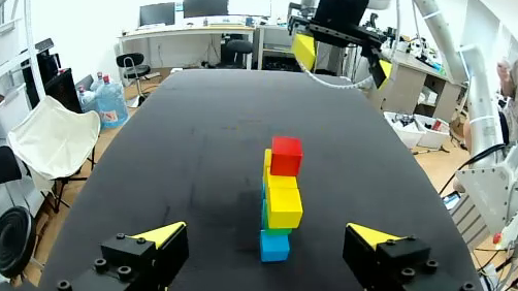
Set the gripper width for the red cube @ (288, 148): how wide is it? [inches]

1.2in.

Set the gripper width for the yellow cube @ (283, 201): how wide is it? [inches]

1.3in.

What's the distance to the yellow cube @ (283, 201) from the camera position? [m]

0.206m.

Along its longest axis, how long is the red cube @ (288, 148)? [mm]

41mm.

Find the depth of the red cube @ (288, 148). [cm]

22.8cm.

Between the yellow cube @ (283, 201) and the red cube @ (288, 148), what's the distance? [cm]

5.7cm.

